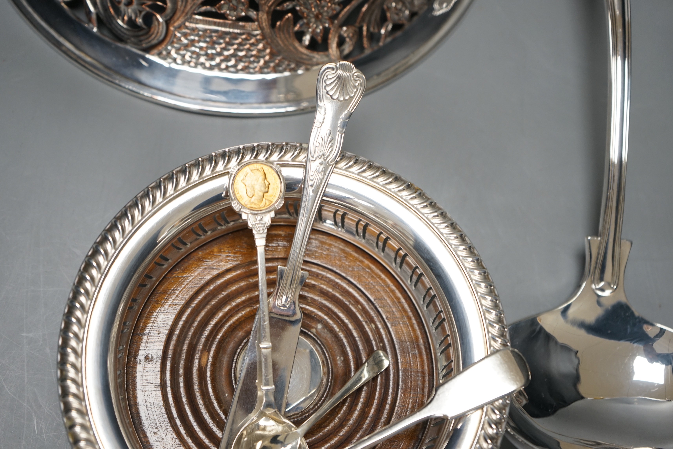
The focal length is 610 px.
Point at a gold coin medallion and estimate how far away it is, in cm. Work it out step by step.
Pixel: (257, 186)
Edges: (233, 187), (280, 184)
Apparent size = sqrt((280 - 233)^2 + (187 - 184)^2) = 47 px
Real size ≈ 1.8 cm
Depth = focal length * real size / apparent size = 610 * 1.8 / 47 = 23.4 cm
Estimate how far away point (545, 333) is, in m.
0.283
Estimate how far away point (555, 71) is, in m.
0.316
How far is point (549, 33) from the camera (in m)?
0.320
